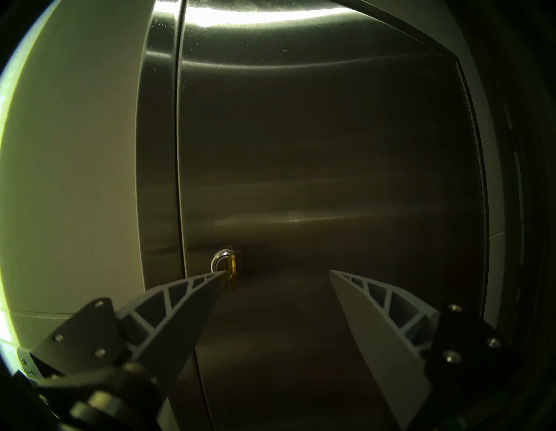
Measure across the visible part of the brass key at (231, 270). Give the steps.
Real span ~ 2.5 cm
Opposite edges: (231, 254), (232, 291)
Apparent span = sqrt((232 - 231)**2 + (291 - 254)**2) = 37 px
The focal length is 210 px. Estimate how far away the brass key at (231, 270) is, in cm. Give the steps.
Depth = focal length * real span / apparent span = 210 * 2.5 / 37 = 14.2 cm
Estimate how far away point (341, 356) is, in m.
0.170
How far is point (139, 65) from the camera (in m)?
0.124
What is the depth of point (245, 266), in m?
0.144
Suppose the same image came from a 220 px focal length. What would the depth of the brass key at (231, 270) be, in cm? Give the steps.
Depth = focal length * real span / apparent span = 220 * 2.5 / 37 = 14.9 cm
